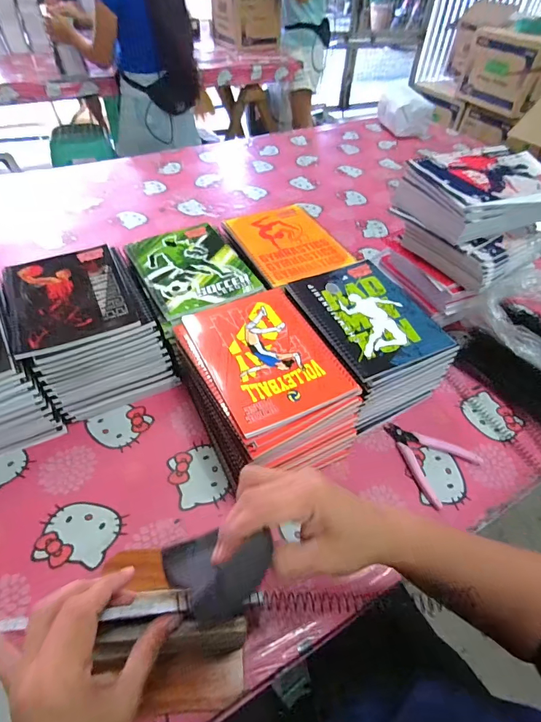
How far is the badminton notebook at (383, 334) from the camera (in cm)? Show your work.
Edges: (286, 287), (457, 349)
Real size across the line of sight ~ 25.4 cm
Apparent size = sqrt((457 - 286)**2 + (349 - 287)**2) = 182 px
Focal length ~ 380 px
Depth = focal length * real size / apparent size = 380 * 25.4 / 182 = 53.0 cm
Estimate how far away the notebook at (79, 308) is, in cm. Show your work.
Edges: (5, 316), (126, 277)
Real size across the line of sight ~ 17.6 cm
Apparent size = sqrt((126 - 5)**2 + (316 - 277)**2) = 127 px
Depth = focal length * real size / apparent size = 380 * 17.6 / 127 = 52.7 cm
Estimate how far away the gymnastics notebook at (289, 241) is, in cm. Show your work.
Edges: (223, 224), (356, 261)
Real size across the line of sight ~ 23.2 cm
Apparent size = sqrt((356 - 223)**2 + (261 - 224)**2) = 138 px
Depth = focal length * real size / apparent size = 380 * 23.2 / 138 = 63.9 cm
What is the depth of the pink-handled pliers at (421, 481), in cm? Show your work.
Edges: (383, 426), (481, 463)
Real size across the line of sight ~ 14.1 cm
Apparent size = sqrt((481 - 383)**2 + (463 - 426)**2) = 105 px
Depth = focal length * real size / apparent size = 380 * 14.1 / 105 = 51.0 cm
